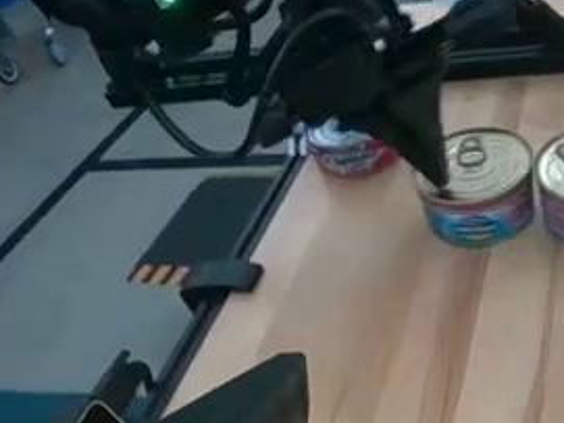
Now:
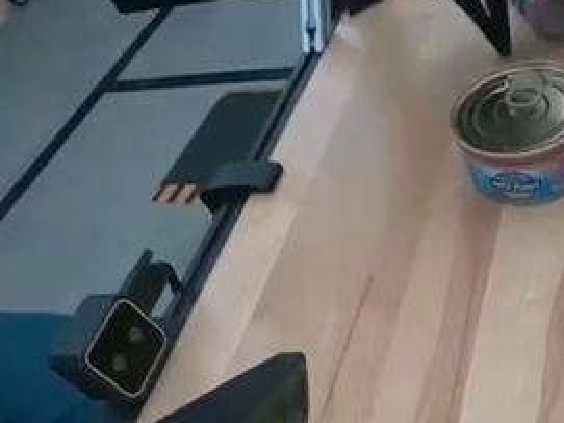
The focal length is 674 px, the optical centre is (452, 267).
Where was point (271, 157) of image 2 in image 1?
[252, 257]
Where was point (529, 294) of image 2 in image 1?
[501, 406]
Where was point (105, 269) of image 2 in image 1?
[70, 350]
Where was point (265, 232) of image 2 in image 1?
[241, 335]
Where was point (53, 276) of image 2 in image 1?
[15, 355]
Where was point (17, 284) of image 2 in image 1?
out of view
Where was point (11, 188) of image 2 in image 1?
out of view
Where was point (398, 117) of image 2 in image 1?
[378, 223]
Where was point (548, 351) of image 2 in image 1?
out of view
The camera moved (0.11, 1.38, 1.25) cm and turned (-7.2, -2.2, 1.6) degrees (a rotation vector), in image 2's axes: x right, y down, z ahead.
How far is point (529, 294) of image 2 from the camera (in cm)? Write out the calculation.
Same point in image 1: (501, 406)
Lens distortion: small
Without the rotation = (501, 406) rotated by (7.2, 2.2, -1.6) degrees = (529, 318)
Parallax in y = 318 - 294 = 24 px
Pixels from centre = 318 - 267 = 51 px
Depth = (focal length * move down - pixels from centre * move ahead) / parallax = (674 * 1.38 - 51 * 1.25) / 24 = (930.12 - 63.75) / 24 = 866.37 / 24 = 36.1 cm
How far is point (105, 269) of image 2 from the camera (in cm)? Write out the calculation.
Same point in image 1: (70, 350)
Lens distortion: small
Without the rotation = (70, 350) rotated by (7.2, 2.2, -1.6) degrees = (108, 274)
Parallax in y = 274 - 269 = 5 px, too small to triangulate
Depth: about 174.7 cm
